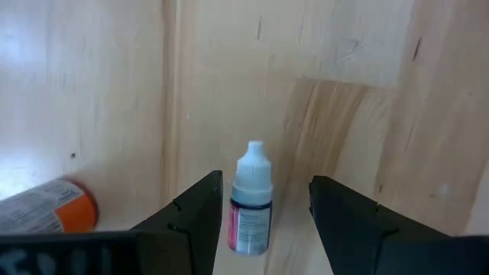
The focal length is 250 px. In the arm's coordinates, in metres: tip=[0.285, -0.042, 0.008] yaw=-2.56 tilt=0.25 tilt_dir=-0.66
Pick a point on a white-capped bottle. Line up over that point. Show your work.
White-capped bottle: at (250, 202)
Going straight down, the gripper lands at: (269, 183)
Offset right in the picture ≈ -0.007 m
Offset up in the picture ≈ -0.006 m
Picture right, in the arm's axes = (cos(yaw), sin(yaw)) = (cos(-2.56), sin(-2.56)) = (-0.836, -0.549)
Picture up, in the arm's axes = (-sin(yaw), cos(yaw)) = (0.549, -0.836)
Move = offset right × picture right + offset up × picture up = -0.007 × (-0.836, -0.549) + (-0.006) × (0.549, -0.836) = (0.003, 0.009) m
Target = tip + move = (0.285, -0.042) + (0.003, 0.009) = (0.288, -0.033) m
Length of the move = √(0.003² + 0.009²) = 0.009 m
Lined up before the move (within 0.02 m)? 0.009 < 0.02, so yes
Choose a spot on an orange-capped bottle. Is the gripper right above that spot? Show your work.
Orange-capped bottle: at (46, 214)
Going straight down, the gripper lands at: (269, 183)
Offset right in the picture ≈ -0.095 m
Offset up in the picture ≈ -0.012 m
Picture right, in the arm's axes = (cos(yaw), sin(yaw)) = (cos(-2.56), sin(-2.56)) = (-0.836, -0.549)
Picture up, in the arm's axes = (-sin(yaw), cos(yaw)) = (0.549, -0.836)
Move = offset right × picture right + offset up × picture up = -0.095 × (-0.836, -0.549) + (-0.012) × (0.549, -0.836) = (0.073, 0.062) m
Target = tip + move = (0.285, -0.042) + (0.073, 0.062) = (0.358, 0.020) m
Length of the move = √(0.073² + 0.062²) = 0.096 m
Lined up (within 0.02 m)? 0.096 ≥ 0.02, so no
